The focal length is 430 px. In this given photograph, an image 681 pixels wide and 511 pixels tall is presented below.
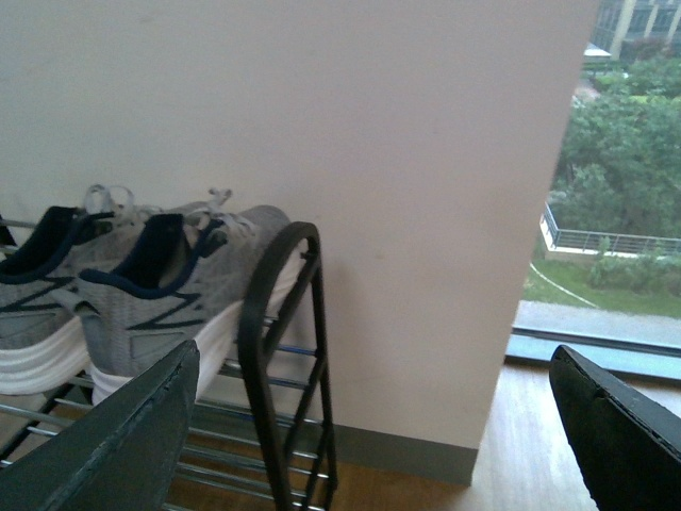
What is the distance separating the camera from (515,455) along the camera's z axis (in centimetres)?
88.2

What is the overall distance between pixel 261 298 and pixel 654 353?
1.107 m

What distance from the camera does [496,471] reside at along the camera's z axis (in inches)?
33.42

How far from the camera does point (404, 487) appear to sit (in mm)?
823

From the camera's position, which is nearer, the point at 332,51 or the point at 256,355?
the point at 256,355

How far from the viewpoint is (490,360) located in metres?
0.644

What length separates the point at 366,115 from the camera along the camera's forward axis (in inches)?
19.59

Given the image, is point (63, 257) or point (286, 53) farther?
point (286, 53)

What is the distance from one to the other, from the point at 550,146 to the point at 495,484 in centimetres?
66.8

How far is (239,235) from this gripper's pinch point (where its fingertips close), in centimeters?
28.9

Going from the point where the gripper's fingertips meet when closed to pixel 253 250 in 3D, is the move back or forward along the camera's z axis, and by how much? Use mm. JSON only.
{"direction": "forward", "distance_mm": 284}

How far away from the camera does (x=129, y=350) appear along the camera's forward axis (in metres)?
0.321

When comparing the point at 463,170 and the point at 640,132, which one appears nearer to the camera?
the point at 463,170

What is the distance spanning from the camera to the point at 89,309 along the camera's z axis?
1.073 ft

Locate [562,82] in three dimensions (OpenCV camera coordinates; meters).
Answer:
(0.233, -0.187, 0.441)

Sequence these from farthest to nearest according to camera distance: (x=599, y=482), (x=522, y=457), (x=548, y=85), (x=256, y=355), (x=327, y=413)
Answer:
(x=522, y=457) → (x=327, y=413) → (x=548, y=85) → (x=256, y=355) → (x=599, y=482)

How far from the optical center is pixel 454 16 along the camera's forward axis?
42.9 cm

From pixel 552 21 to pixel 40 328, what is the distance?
55.2cm

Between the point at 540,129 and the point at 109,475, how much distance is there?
511mm

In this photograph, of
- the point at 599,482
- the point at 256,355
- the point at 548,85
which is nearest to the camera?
the point at 599,482

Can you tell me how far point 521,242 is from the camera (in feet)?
1.762

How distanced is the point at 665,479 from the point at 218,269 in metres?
0.321

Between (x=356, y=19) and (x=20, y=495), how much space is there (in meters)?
0.490

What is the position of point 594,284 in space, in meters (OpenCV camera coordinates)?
(0.594, 0.057, 0.986)

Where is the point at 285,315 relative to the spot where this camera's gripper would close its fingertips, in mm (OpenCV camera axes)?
(-61, 31, 308)

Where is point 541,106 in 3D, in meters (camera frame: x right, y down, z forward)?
(0.218, -0.167, 0.457)

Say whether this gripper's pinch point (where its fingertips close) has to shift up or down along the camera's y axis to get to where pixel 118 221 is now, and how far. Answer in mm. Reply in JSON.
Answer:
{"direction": "up", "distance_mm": 60}
